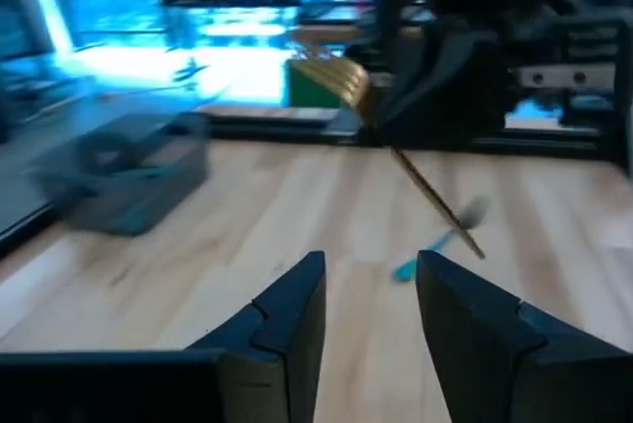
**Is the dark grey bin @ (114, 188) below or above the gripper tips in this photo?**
In the photo, the dark grey bin @ (114, 188) is above the gripper tips.

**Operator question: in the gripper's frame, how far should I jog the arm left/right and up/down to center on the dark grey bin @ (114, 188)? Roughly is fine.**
Aligning the claw with the dark grey bin @ (114, 188) in the gripper's frame takes 25 centimeters left and 8 centimeters down.

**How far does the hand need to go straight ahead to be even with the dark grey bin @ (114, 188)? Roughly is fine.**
That'd be 32 centimeters.

